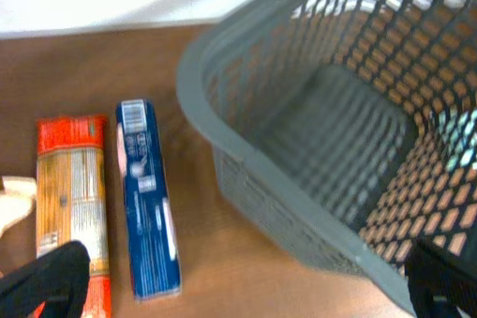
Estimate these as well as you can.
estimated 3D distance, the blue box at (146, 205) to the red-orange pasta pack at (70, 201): 12 cm
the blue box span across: 5 cm
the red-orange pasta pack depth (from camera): 41 cm
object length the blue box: 27 cm
